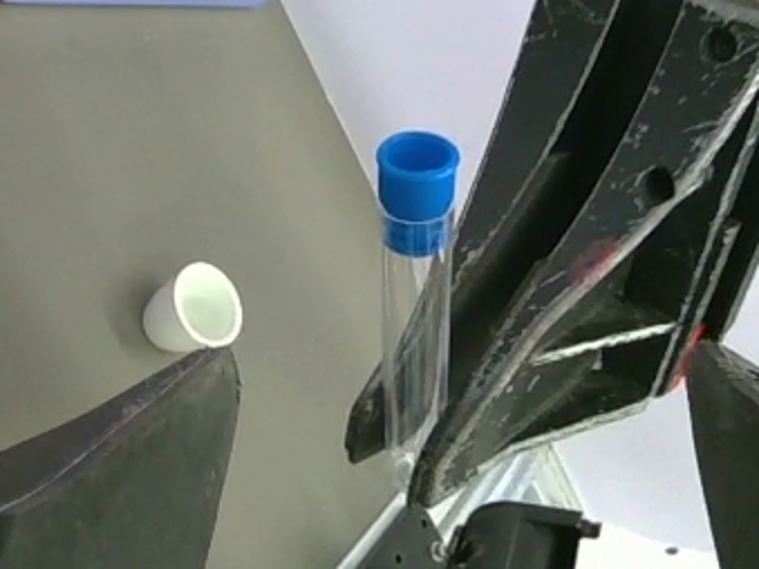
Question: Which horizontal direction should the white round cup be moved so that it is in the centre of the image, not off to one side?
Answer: right

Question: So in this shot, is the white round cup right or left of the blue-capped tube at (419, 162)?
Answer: left

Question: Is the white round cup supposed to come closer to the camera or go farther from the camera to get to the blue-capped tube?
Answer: closer

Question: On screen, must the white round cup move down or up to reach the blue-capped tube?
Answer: up

